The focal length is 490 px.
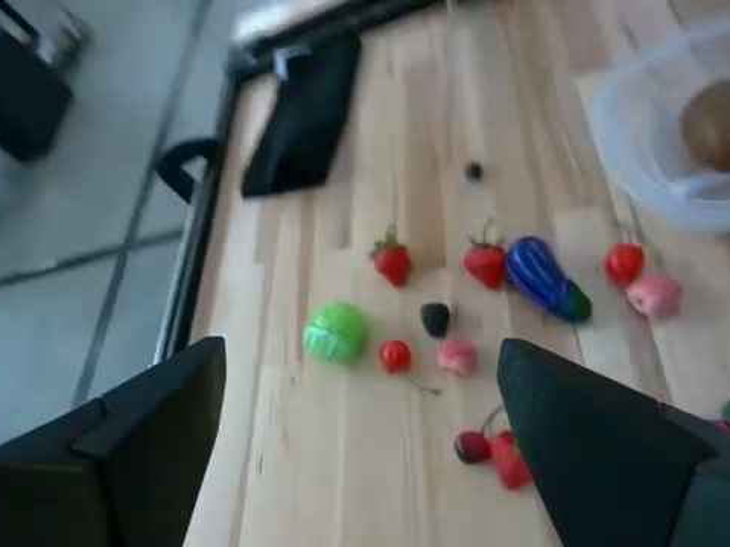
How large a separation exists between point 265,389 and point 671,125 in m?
0.399

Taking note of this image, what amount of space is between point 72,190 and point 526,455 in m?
3.103

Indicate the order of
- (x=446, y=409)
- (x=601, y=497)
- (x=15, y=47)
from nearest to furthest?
(x=601, y=497) < (x=446, y=409) < (x=15, y=47)

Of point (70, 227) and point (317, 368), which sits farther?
point (70, 227)

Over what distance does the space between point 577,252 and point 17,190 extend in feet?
11.545

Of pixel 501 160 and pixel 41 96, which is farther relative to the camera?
pixel 41 96

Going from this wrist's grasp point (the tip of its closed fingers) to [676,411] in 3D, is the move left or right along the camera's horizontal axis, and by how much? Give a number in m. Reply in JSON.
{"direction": "right", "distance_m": 0.044}

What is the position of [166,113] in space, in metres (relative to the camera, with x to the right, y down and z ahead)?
(-1.095, -0.883, 2.637)

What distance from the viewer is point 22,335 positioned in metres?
2.175

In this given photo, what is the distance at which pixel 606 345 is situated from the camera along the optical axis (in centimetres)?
34.5

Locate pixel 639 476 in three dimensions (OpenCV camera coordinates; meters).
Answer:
(0.038, 0.028, 0.070)

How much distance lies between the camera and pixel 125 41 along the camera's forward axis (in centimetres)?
339.9

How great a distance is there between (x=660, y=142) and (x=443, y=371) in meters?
0.248

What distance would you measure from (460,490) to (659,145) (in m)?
0.305

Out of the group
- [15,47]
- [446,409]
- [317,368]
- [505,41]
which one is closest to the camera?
[446,409]

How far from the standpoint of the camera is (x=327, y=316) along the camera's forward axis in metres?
0.401

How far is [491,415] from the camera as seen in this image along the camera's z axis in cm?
35.1

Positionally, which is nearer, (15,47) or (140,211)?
(140,211)

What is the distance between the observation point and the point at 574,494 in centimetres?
8.4

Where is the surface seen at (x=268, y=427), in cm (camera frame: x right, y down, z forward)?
(-8.4, 13.3, 41.7)

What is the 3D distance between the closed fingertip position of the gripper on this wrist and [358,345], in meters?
0.301

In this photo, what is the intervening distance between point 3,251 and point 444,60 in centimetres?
299.6

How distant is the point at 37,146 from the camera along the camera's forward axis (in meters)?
2.961

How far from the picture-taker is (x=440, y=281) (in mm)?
420

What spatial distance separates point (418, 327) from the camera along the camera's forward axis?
1.337ft

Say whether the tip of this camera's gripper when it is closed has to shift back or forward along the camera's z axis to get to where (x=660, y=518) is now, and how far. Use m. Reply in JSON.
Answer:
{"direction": "back", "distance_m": 0.043}

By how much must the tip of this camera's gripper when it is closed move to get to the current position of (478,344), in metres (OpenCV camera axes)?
(0.083, 0.034, 0.271)
